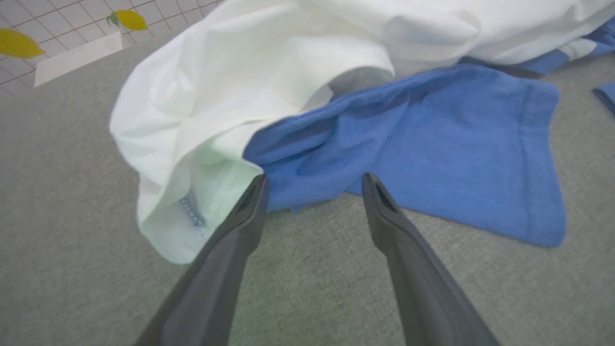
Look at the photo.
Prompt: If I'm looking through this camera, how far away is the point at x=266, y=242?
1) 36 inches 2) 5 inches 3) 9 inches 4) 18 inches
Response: 2

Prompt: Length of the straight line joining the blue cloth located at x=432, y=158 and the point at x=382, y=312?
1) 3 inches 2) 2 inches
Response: 1

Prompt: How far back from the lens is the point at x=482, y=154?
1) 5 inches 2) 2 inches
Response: 1

